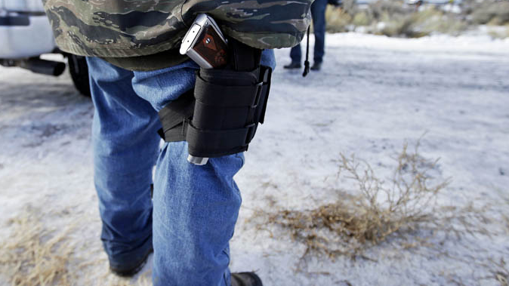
Measured across, the wooden pistol grip comes to 0.05 m.
The overall length of the handgun in holster works out to 0.27 m.
The truck exhaust pipe is approximately 0.08 m in width.
Going straight from the brown weed clump at pixel (368, 207) to the denim jeans cuff at pixel (128, 254) covers 0.87 m.
